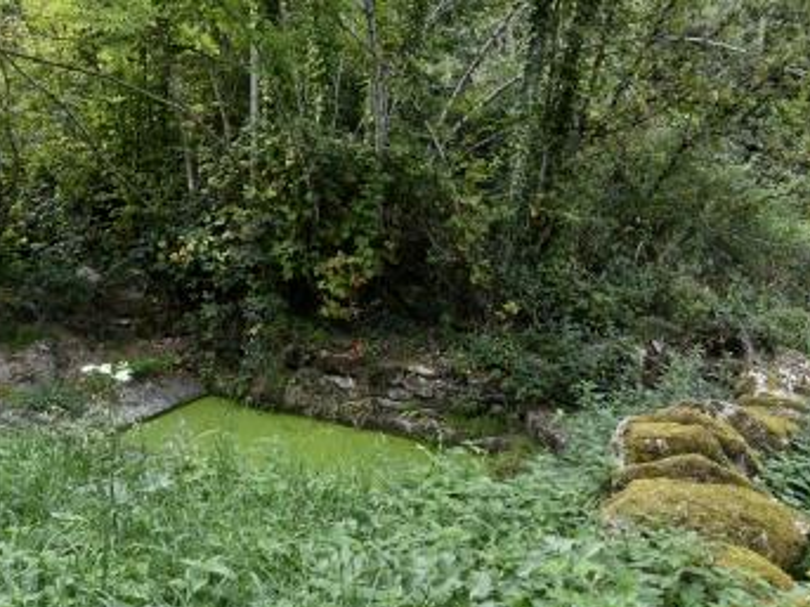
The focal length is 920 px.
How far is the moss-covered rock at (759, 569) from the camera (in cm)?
252.0
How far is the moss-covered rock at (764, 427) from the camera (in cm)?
438.7
